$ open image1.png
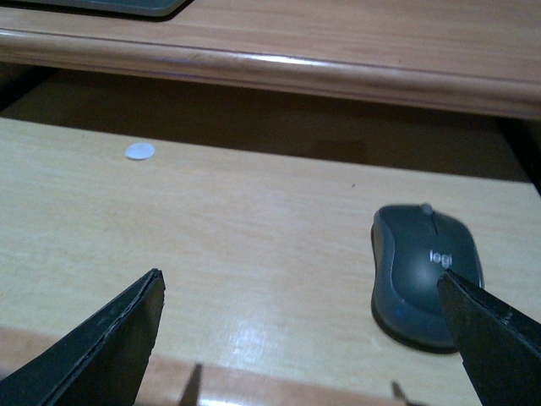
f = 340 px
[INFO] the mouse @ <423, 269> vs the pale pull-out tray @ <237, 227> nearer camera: The mouse.
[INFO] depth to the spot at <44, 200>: 0.25 metres.
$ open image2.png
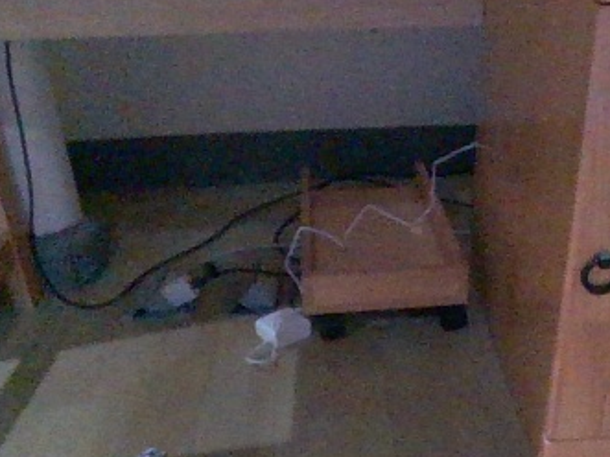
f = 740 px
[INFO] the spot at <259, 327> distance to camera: 1.16 metres.
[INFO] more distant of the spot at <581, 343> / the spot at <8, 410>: The spot at <8, 410>.
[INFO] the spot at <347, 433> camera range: 0.92 metres.
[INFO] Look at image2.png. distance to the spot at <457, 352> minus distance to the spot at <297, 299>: -0.20 metres.
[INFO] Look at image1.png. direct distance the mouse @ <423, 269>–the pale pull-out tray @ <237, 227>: 0.12 metres.
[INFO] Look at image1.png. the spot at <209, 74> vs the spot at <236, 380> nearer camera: The spot at <236, 380>.
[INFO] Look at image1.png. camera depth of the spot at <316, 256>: 0.22 metres.
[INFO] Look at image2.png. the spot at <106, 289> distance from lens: 1.37 metres.
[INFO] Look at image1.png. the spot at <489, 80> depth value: 0.23 metres.
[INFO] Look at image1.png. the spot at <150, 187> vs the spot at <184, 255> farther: The spot at <150, 187>.
